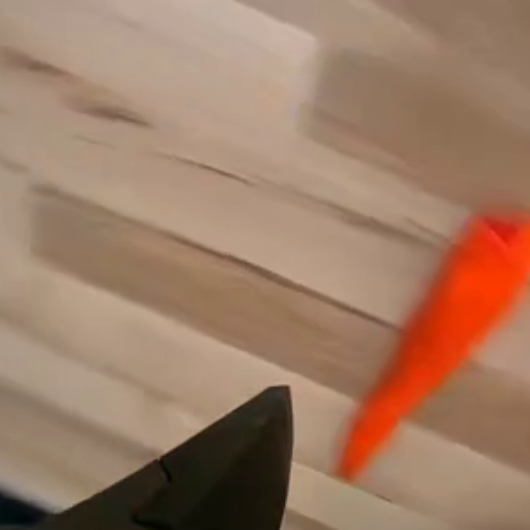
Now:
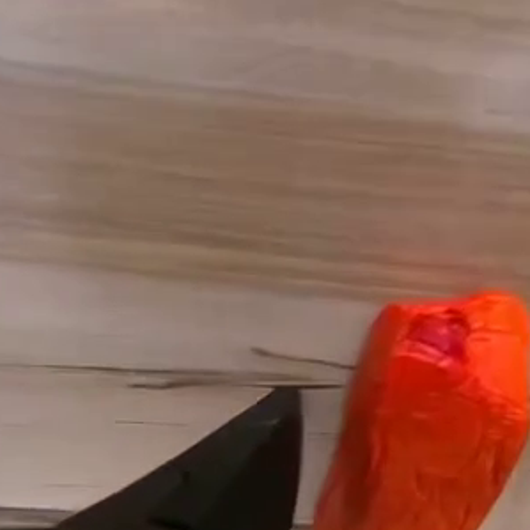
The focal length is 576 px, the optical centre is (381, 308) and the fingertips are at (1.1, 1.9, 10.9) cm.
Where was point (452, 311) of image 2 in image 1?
[511, 226]
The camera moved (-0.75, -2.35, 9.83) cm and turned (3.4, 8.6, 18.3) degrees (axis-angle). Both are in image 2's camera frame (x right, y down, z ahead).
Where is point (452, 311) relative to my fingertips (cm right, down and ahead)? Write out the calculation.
Match in image 1: (511, 226)
Lens distortion: small
With the camera's turn undone = (511, 226) rotated by (-3.4, -8.6, -18.3) degrees = (397, 239)
Parallax in y = 239 - 311 = -72 px
Pixels from centre = 239 - 308 = -69 px
Depth = (focal length * move down - pixels from centre * move ahead) / parallax = (576 * (-2.35) - (-69) * 9.83) / (-72) = (-1353.6 - (-678.27)) / (-72) = -675.33 / (-72) = 9.4 cm
Right of the camera = (x - centre x) * depth / focal length = (452 - 381) * 9.4 / 576 = 1.2 cm
Down from the camera = (y - centre y) * depth / focal length = (311 - 308) * 9.4 / 576 = 0.0 cm
From the fingertips = (right, down, depth) - fingertips = (1.2, 0.0, 9.4) - (1.1, 1.9, 10.9) = (0.1, -1.9, -1.5) cm
Between the fingers? no
